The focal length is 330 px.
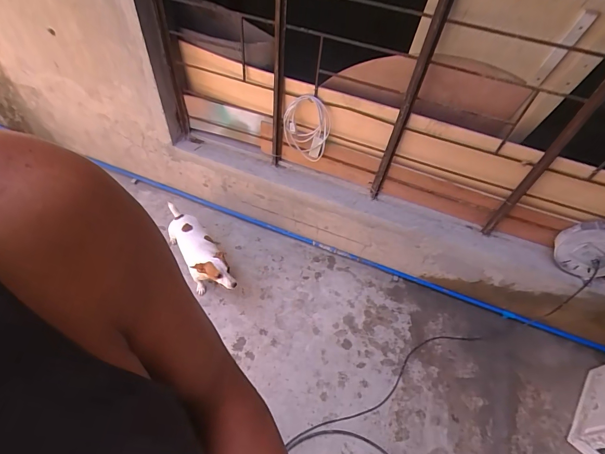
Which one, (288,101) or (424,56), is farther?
(288,101)

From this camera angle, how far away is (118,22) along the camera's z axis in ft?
4.059

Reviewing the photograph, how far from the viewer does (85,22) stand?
1.264 m

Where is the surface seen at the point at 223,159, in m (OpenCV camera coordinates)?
(-0.400, -0.344, 1.700)

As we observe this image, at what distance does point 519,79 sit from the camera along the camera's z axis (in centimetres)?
106.6

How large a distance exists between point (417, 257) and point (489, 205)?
0.398 metres

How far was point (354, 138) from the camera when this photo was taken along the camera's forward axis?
4.683ft

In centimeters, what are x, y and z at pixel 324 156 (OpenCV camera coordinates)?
(10.4, -32.7, 154.7)

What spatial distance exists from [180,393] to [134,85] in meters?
1.590

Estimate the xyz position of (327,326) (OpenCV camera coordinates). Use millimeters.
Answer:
(120, 477, 1598)

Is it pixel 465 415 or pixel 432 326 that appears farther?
pixel 432 326

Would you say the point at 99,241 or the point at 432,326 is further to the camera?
the point at 432,326

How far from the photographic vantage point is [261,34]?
4.154 ft

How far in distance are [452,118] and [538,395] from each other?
1.261 metres

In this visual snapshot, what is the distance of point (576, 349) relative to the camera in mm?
1582

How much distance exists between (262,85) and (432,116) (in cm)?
68.6

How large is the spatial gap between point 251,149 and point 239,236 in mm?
511

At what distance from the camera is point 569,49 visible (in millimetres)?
959

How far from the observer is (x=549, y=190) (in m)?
1.243

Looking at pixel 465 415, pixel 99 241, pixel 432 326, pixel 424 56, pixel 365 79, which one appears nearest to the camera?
pixel 99 241

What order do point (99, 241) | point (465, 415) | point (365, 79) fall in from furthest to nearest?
point (465, 415)
point (365, 79)
point (99, 241)

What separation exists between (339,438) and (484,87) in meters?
1.394

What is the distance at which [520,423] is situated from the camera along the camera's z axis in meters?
1.391
